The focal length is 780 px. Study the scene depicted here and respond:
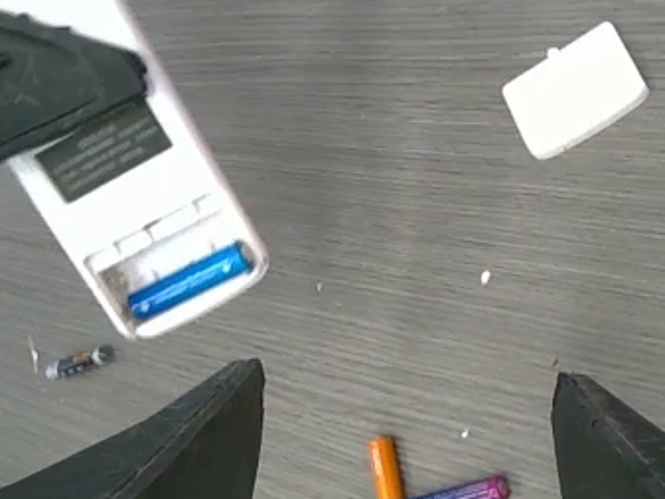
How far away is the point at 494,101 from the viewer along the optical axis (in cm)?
31.2

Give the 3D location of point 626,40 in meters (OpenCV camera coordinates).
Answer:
(0.111, -0.079, 0.284)

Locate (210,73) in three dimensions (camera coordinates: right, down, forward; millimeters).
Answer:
(-61, -88, 406)

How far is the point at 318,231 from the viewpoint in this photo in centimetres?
35.2

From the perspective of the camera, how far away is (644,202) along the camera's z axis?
0.271 m

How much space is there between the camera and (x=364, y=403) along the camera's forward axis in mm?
325

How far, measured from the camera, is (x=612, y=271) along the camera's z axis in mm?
273

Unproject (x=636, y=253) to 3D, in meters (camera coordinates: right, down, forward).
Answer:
(0.110, 0.001, 0.269)

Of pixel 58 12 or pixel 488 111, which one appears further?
pixel 488 111

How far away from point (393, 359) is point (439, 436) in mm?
38

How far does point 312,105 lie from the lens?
36.5 centimetres

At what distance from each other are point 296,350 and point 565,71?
0.539 ft

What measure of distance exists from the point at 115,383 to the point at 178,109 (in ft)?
0.702

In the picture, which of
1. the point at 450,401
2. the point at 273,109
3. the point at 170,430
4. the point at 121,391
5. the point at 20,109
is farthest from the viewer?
the point at 121,391

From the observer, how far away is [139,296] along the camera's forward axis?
0.251 m

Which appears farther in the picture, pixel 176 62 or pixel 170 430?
pixel 176 62

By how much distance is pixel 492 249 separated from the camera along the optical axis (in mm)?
302

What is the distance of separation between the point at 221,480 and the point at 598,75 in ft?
0.735

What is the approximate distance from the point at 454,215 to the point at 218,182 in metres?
0.108

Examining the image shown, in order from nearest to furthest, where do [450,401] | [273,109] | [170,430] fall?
[170,430] < [450,401] < [273,109]

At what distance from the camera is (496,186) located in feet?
1.002

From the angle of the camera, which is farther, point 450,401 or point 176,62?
point 176,62

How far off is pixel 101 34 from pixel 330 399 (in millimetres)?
174
